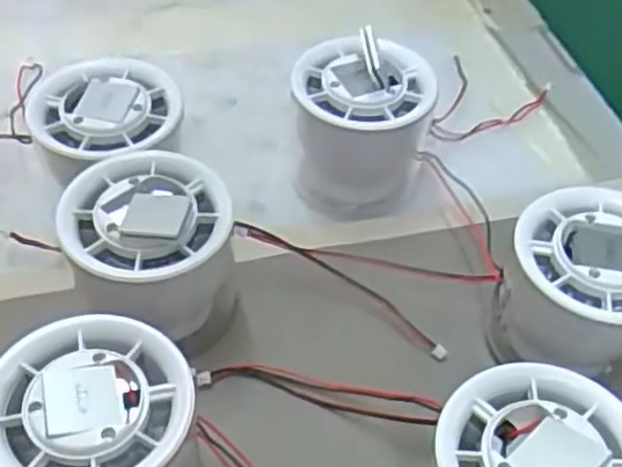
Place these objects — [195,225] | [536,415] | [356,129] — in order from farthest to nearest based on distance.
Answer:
[356,129] > [195,225] > [536,415]

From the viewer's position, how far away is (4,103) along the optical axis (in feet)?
1.203

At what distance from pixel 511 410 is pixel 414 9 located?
29.5 cm

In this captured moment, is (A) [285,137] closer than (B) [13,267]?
No

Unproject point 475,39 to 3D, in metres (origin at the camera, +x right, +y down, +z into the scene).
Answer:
(0.088, -0.102, 0.414)

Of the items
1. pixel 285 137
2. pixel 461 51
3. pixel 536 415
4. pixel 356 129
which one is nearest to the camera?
pixel 536 415

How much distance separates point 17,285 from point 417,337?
0.513 feet

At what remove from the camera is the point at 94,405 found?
19.9 centimetres

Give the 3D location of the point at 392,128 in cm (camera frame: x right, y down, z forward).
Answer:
(3.1, -3.9, 28.9)

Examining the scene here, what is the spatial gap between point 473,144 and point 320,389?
0.507 feet

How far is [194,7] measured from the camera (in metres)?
0.432

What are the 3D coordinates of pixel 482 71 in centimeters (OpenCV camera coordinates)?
(8.7, -8.2, 39.4)

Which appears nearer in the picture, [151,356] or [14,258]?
[151,356]

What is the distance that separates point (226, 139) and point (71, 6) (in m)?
0.134

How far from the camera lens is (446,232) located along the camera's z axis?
1.062 ft

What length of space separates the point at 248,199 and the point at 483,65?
0.496 ft

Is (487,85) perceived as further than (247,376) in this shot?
Yes

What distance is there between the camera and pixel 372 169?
0.304 m

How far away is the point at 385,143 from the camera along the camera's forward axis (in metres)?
0.291

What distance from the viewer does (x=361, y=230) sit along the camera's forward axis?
1.046 feet

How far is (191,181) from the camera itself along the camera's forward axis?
0.854 feet

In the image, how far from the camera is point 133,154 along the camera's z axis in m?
0.269

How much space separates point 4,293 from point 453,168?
201 millimetres
